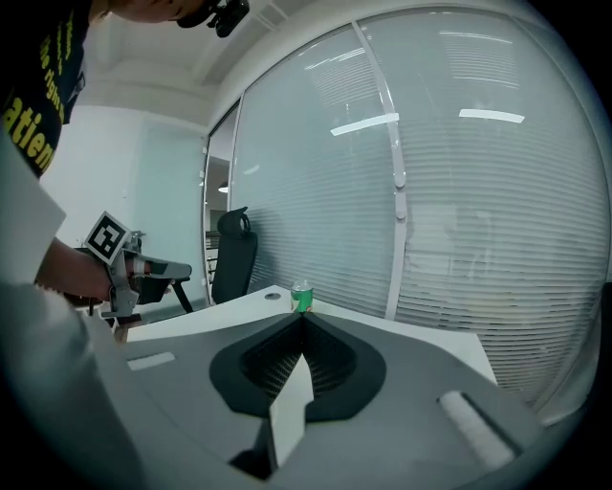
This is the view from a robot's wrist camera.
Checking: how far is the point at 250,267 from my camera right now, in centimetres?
Somewhere near 65.5 cm.
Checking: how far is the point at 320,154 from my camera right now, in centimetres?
Somewhere near 55.3 cm.
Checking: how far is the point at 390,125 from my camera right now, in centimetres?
Somewhere near 37.0 cm.
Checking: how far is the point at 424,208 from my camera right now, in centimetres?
Somewhere near 35.6 cm.
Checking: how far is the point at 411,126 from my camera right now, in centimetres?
Somewhere near 33.4 cm.
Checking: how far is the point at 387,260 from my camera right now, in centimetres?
Somewhere near 43.9 cm.
